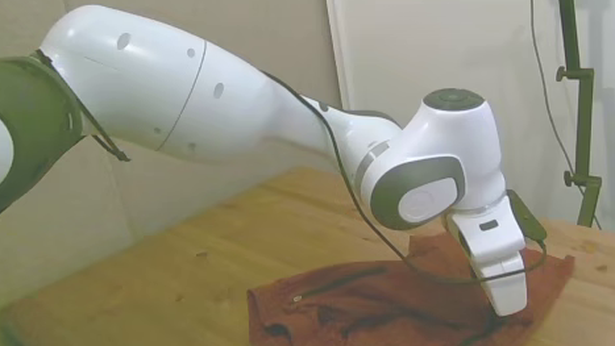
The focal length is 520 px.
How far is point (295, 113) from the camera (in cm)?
58.5
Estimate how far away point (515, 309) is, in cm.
59.7
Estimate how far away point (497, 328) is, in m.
0.697
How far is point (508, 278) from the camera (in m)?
0.582
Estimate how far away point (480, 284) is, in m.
0.746
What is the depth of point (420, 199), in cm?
54.6
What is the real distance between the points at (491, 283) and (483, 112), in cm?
19.3
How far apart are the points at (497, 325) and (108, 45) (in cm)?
58.2
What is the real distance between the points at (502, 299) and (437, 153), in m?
0.188
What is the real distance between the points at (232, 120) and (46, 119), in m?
0.135
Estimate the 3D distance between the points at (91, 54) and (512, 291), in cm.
48.7
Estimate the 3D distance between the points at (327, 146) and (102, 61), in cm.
29.1
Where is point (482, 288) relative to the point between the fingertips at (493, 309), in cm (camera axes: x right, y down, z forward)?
-1.1, -2.4, 1.8
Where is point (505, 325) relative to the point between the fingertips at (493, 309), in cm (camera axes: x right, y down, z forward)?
0.8, 0.8, -3.4
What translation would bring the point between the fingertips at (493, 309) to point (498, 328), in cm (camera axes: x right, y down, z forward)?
-0.1, 1.2, -3.4
